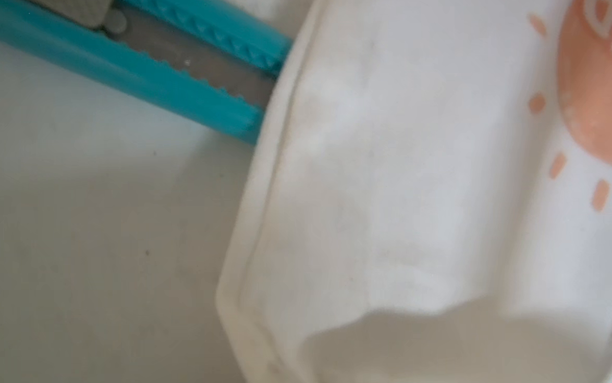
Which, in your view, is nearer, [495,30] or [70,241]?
[70,241]

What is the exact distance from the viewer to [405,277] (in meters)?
0.089

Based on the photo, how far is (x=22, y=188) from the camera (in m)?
0.076

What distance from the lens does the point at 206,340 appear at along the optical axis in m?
0.084

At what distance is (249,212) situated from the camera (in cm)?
8.1

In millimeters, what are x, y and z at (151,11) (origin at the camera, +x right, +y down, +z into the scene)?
(-34, -37, 81)

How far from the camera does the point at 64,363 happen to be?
0.075 metres

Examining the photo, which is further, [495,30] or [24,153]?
[495,30]

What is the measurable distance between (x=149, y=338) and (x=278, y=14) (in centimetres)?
8.1

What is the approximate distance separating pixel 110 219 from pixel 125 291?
0.016 meters

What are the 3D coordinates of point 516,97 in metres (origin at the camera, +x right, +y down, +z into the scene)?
(0.061, -0.025, 0.100)

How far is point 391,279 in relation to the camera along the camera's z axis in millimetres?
88

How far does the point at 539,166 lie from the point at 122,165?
4.35 inches

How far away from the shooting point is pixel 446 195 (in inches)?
3.63

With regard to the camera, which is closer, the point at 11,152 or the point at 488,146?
the point at 11,152

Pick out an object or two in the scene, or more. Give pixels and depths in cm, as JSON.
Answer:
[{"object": "ridged teal plastic knife", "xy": [36, 30], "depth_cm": 7.2}]

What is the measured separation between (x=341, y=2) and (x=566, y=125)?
7.4cm

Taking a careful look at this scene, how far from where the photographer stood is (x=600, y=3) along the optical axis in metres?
0.109
